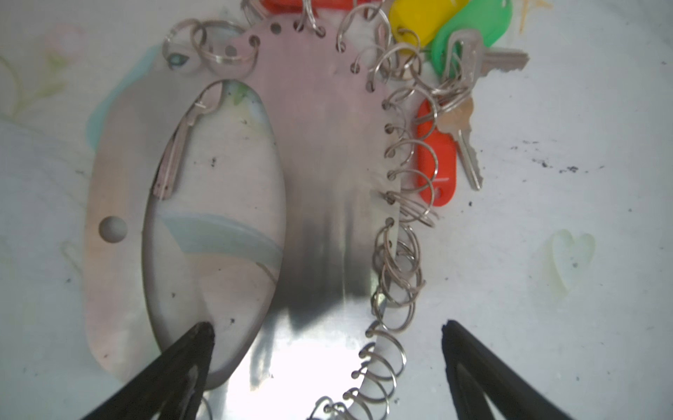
**From the wrist camera view, is the yellow-tagged key at pixel <421, 16> on the gripper's left side?**
no

**Checking alignment with the red-tagged key at pixel <440, 140>: does the arm go left or right?**
right

**Does pointing the jaws straight at the red-tagged key at pixel <440, 140> require an upward or a downward shift in the gripper camera image?**
up

